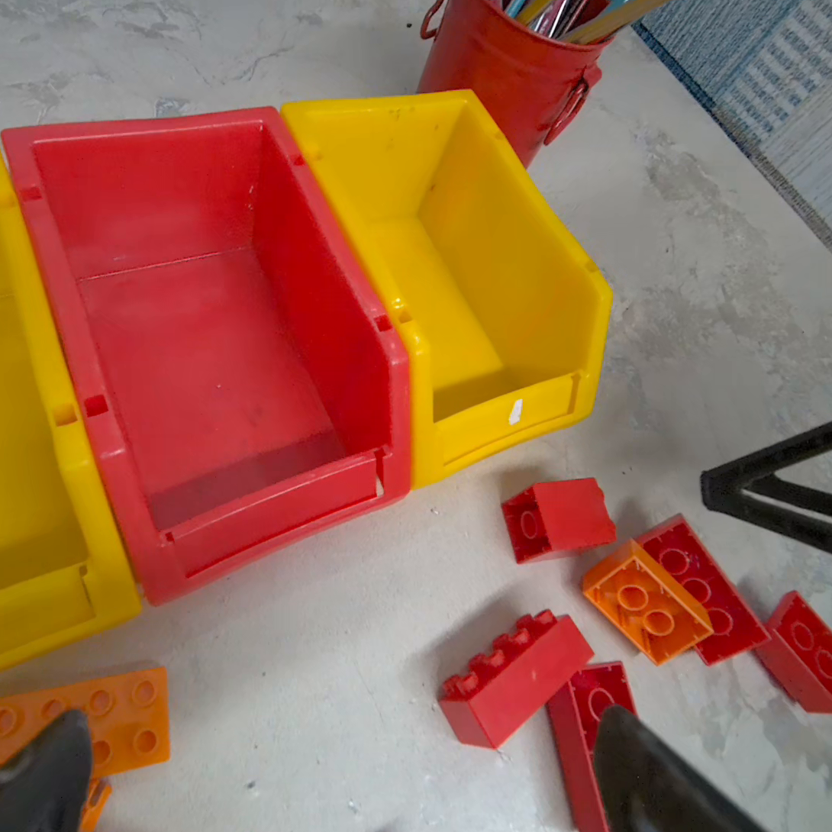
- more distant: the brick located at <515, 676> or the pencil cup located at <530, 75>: the pencil cup
